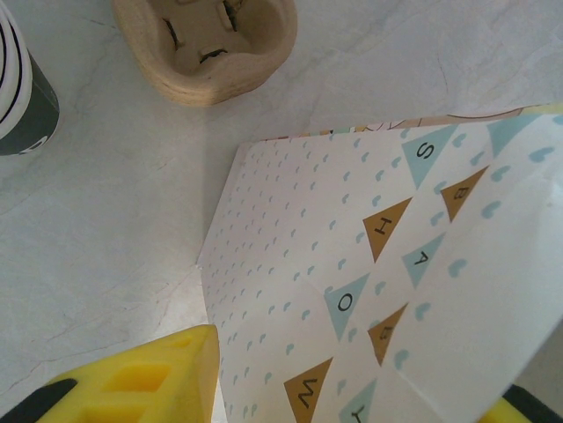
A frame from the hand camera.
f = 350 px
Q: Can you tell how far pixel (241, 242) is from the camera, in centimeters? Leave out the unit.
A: 18.9
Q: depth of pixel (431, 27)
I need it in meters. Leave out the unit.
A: 0.353
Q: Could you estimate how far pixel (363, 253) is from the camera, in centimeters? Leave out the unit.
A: 8.4
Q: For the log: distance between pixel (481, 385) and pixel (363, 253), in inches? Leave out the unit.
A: 1.6
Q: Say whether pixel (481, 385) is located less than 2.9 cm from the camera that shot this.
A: No
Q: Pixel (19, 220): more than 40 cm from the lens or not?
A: No
